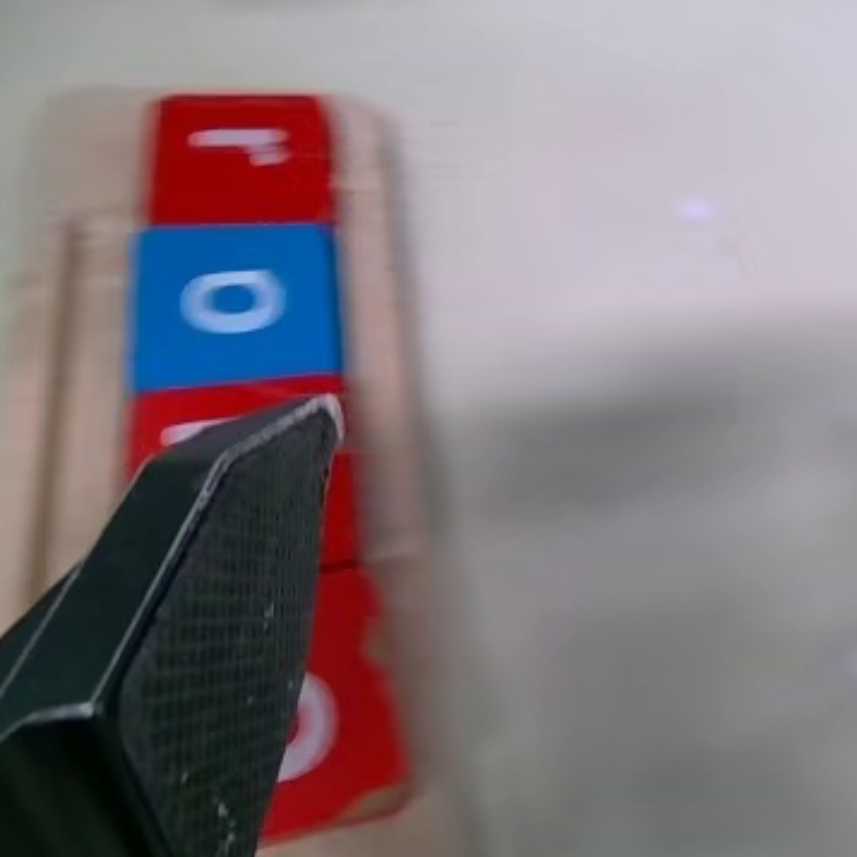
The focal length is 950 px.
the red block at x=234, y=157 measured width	1.2 in
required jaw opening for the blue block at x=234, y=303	1.3 in
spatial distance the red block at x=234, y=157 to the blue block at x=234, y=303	1.3 in
